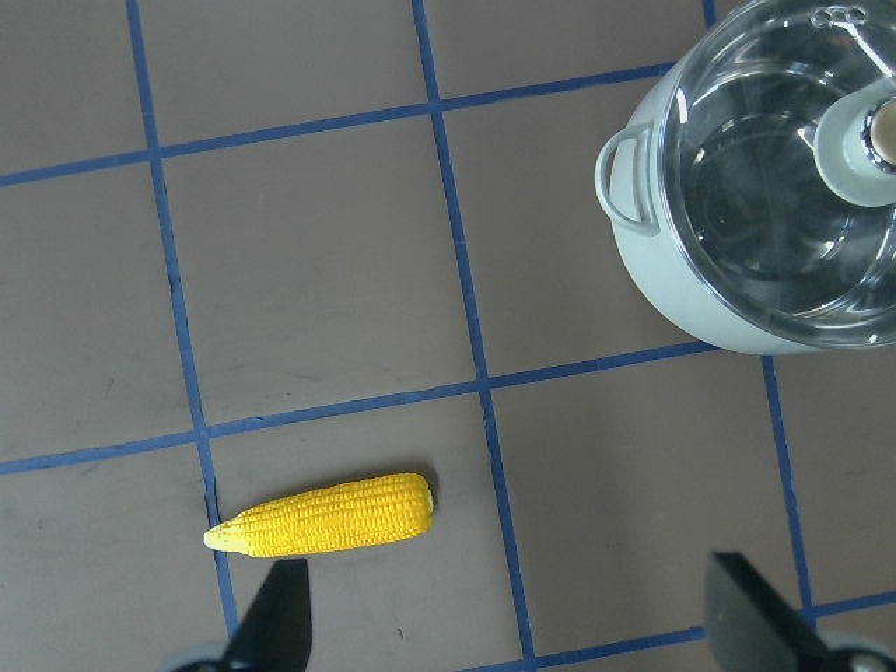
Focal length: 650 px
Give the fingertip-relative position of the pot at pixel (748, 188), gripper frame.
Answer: Right: 212 millimeters / up: 135 millimeters / forward: 344 millimeters.
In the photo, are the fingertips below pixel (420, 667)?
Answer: No.
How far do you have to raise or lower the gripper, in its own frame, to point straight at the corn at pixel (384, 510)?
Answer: Down: 110 millimeters.
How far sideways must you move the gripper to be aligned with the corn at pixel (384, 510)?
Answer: Left: 65 millimeters.
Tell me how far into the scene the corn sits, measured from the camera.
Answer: 498 millimeters.
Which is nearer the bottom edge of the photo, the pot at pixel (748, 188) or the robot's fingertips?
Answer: The robot's fingertips.
